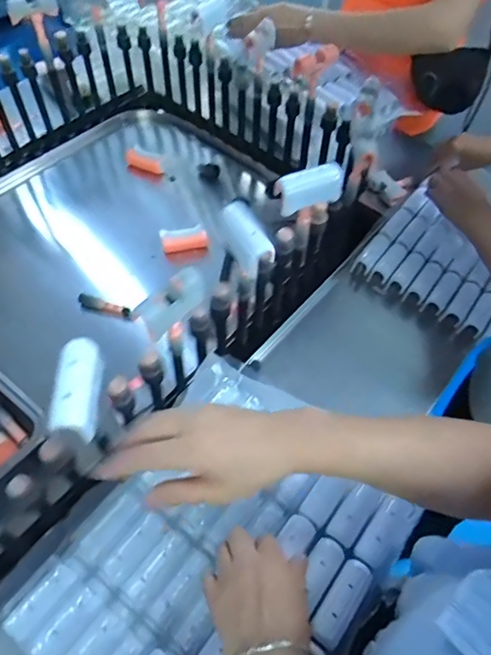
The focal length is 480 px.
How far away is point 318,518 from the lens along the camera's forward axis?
0.481 m

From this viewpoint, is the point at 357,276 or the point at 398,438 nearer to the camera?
the point at 398,438

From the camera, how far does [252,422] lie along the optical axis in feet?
1.198

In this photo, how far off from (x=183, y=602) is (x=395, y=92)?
971 millimetres

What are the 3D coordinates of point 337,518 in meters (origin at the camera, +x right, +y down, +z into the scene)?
(0.091, 0.189, 0.478)

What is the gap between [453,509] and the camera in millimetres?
384

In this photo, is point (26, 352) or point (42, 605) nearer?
point (42, 605)

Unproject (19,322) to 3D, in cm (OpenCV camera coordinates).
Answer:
(-47.8, -1.0, 104.7)

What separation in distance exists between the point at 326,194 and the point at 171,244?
1.080 feet

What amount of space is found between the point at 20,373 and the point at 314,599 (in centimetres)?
83.1

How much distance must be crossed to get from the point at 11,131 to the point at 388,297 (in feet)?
2.410

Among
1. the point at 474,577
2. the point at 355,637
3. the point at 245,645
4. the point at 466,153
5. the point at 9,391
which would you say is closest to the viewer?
the point at 474,577

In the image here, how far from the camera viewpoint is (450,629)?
0.251 m

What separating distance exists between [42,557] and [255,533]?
0.200 meters

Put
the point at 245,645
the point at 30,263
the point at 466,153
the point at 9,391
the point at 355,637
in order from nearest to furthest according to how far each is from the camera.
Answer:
the point at 245,645
the point at 355,637
the point at 9,391
the point at 466,153
the point at 30,263

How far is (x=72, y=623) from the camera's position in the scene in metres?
0.447

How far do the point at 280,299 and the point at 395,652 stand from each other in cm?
46.7

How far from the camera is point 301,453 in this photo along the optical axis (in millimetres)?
351

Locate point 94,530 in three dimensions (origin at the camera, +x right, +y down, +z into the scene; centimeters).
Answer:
(-14.9, 20.0, 49.0)

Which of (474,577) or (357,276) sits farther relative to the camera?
(357,276)

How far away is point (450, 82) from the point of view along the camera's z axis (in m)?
0.910

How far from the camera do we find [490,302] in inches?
28.35

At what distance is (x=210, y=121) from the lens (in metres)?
0.979
